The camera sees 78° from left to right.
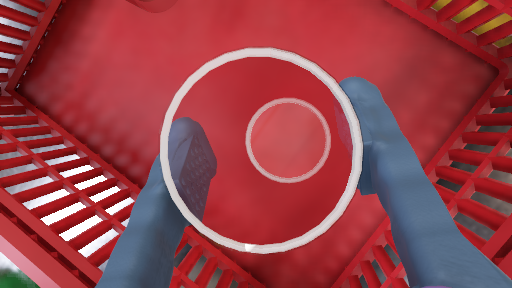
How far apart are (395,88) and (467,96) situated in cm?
4.1

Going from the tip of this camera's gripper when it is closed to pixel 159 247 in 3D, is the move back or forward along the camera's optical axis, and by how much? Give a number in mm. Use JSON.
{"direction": "back", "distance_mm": 43}

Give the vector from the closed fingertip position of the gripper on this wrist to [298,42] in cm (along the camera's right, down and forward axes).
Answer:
(2.1, -6.0, 7.1)

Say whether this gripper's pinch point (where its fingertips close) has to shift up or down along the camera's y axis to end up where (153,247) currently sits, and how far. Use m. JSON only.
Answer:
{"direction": "down", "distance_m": 0.035}

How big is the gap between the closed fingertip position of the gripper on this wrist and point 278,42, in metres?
0.096

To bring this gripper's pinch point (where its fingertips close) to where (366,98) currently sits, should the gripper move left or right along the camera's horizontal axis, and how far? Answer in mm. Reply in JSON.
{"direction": "right", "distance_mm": 33}

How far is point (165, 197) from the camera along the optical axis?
10.4 cm

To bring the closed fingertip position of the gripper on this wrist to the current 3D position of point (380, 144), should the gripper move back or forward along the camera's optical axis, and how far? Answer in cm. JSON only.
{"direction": "back", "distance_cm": 4.3}

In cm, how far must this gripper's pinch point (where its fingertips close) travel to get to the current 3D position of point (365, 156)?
4.9

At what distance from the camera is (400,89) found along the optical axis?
0.645 feet

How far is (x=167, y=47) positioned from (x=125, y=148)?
0.080m

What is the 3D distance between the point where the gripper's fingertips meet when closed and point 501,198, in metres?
0.106

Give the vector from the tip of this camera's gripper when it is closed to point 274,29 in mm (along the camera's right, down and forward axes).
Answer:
(6, -70, 74)

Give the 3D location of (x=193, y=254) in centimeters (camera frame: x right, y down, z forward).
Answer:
(-4.1, 7.2, 20.6)

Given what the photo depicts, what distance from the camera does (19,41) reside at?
25.3 cm

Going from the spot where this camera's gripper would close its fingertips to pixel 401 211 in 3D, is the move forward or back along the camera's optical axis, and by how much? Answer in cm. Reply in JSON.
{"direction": "back", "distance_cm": 6.2}

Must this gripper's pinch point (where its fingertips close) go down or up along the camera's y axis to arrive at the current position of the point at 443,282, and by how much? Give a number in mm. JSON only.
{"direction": "down", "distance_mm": 31}

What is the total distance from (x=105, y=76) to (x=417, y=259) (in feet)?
0.769

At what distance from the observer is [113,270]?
8.3 cm

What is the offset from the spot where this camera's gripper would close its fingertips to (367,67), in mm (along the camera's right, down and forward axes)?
(64, -42, 64)
